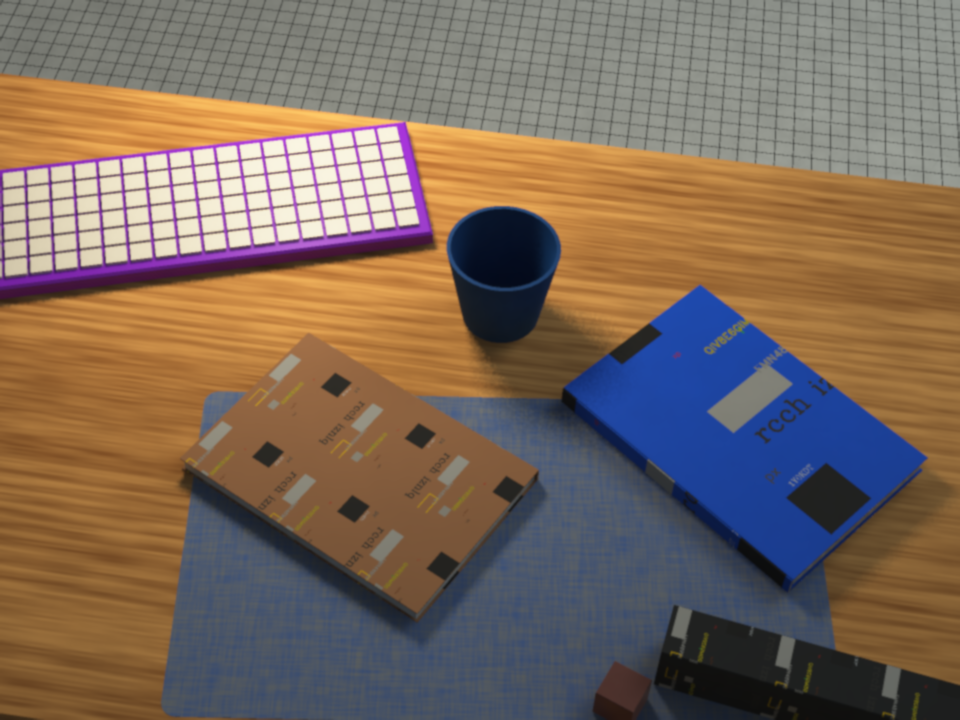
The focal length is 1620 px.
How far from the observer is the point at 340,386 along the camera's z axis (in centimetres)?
118.1

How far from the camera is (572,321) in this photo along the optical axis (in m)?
1.241

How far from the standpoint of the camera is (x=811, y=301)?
126.0cm

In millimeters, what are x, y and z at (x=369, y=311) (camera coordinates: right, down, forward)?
(-85, -37, 1243)

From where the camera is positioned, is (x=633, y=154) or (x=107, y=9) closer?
(x=633, y=154)

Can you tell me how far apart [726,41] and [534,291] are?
1327 mm

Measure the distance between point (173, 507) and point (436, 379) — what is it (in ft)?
0.706

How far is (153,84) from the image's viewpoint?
2.301m

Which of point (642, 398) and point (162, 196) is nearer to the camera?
point (642, 398)

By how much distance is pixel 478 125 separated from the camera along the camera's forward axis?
7.433 ft

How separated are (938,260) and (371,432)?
0.481 metres

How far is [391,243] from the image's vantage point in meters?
1.276

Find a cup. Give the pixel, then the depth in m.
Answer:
(502,262), 1.244 m

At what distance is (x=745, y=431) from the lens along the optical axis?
3.806 feet

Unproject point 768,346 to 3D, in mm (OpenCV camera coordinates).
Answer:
(216, -10, 1209)

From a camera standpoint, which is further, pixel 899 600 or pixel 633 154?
pixel 633 154

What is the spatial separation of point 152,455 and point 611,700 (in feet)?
1.231

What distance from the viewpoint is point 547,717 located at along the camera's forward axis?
40.81 inches

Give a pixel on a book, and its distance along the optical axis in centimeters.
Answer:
(361, 474), 113.3 centimeters
